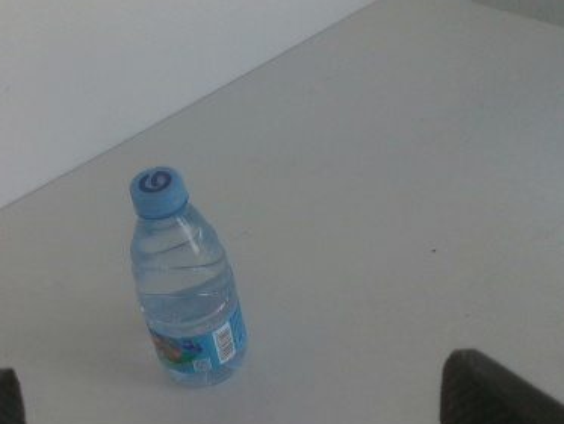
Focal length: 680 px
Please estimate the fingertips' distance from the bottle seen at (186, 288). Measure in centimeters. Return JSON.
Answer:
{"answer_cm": 29.5}
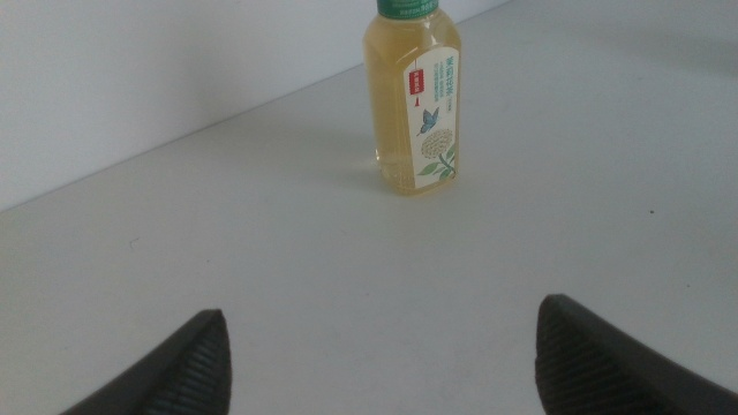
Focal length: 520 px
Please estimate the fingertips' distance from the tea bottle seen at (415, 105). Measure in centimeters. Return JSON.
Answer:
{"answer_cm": 25.8}
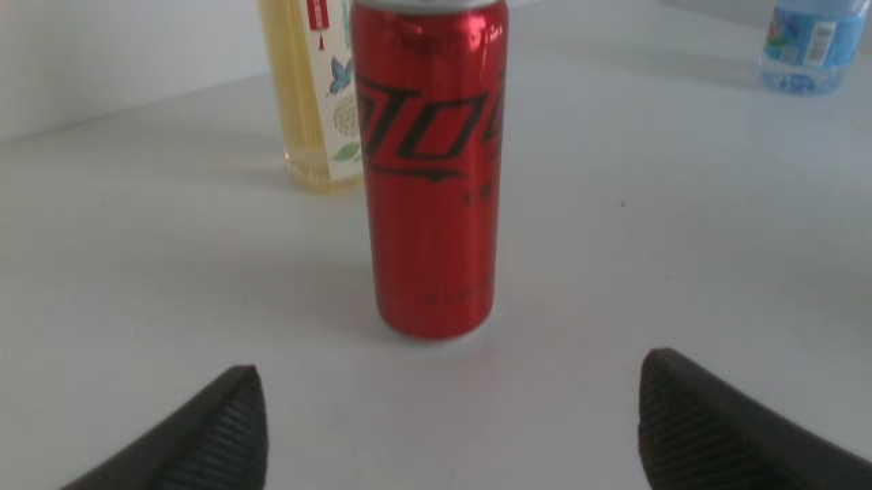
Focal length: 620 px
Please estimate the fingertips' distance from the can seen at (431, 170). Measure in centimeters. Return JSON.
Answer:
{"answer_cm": 11.5}
